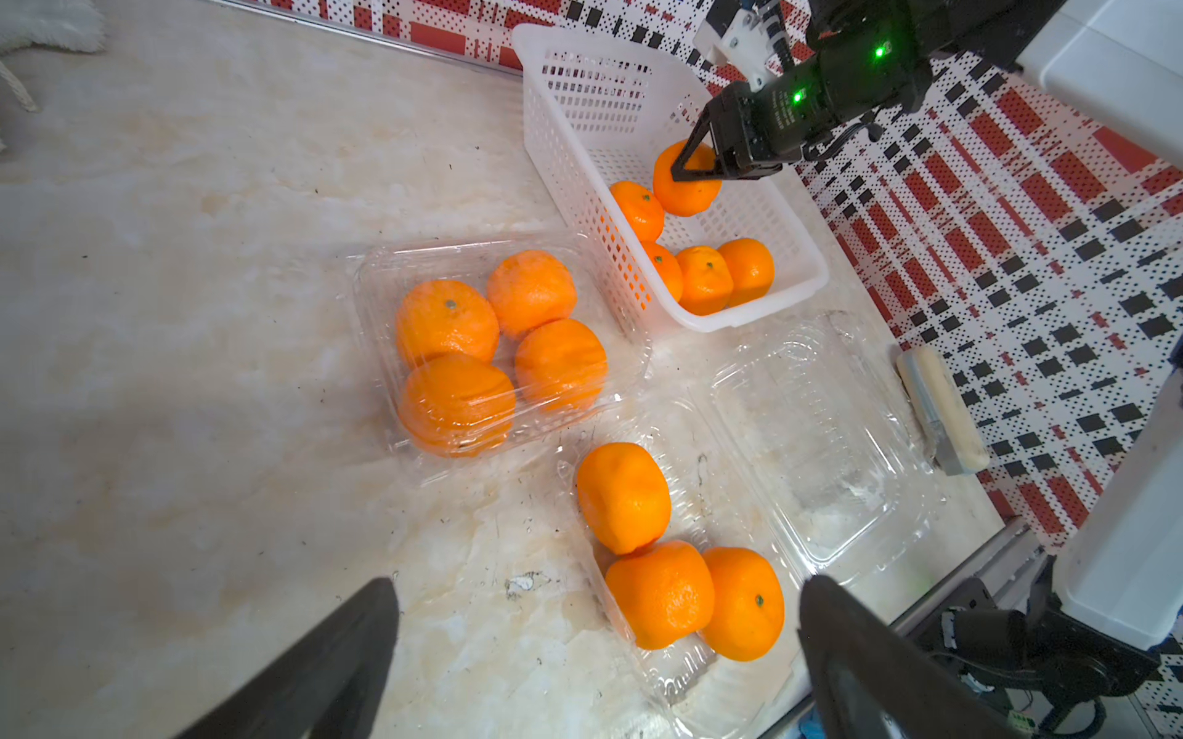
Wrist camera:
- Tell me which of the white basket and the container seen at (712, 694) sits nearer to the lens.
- Going with the container.
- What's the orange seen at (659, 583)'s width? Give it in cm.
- About 6.4 centimeters.
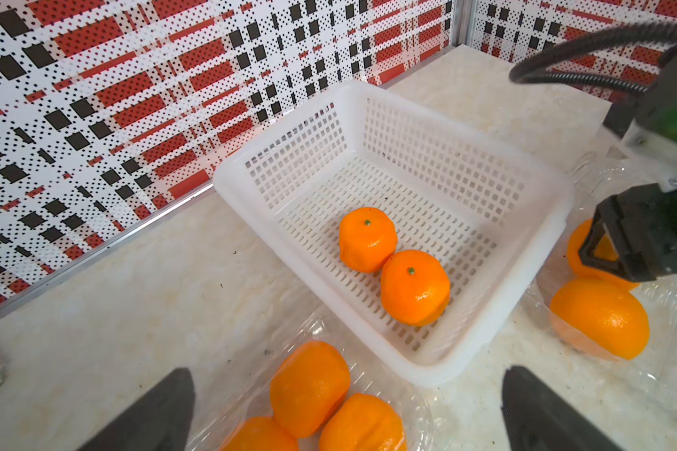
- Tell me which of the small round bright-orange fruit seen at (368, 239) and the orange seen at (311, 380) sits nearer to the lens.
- Going with the orange.
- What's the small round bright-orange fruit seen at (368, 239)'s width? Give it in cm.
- About 6.8 centimeters.
